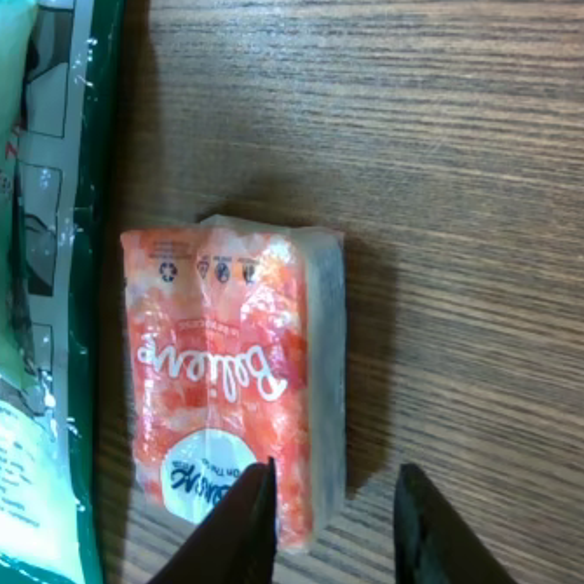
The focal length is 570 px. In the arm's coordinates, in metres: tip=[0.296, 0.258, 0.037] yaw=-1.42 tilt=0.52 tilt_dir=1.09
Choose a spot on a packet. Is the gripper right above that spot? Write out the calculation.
Packet: at (237, 321)
Where the gripper would land: (418, 403)
Gap right in the image: about -0.034 m
Gap up in the image: about 0.022 m
Image right, in the arm's axes = (cos(yaw), sin(yaw)) = (cos(-1.42), sin(-1.42)) = (0.150, -0.989)
Image up, in the arm's axes = (-sin(yaw), cos(yaw)) = (0.989, 0.150)
Move = gap right * image right + gap up * image up = -0.034 * (0.150, -0.989) + 0.022 * (0.989, 0.150) = (0.017, 0.037) m
Goal = tip + move = (0.296, 0.258) + (0.017, 0.037) = (0.313, 0.295) m
Distance to move = sqrt(0.017^2 + 0.037^2) = 0.041 m
Lined up (within 0.02 m)? 0.041 >= 0.02, so no
